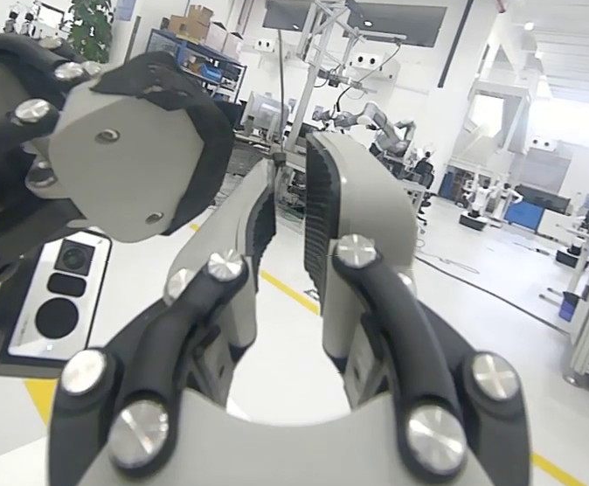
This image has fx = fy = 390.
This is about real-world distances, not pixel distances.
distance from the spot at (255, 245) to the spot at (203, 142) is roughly 3.6 cm
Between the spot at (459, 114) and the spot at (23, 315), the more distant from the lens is the spot at (459, 114).
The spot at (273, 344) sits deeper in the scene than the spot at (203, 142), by 193.3 cm.
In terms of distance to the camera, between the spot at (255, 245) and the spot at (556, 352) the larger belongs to the spot at (556, 352).
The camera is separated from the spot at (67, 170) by 9.6 cm.
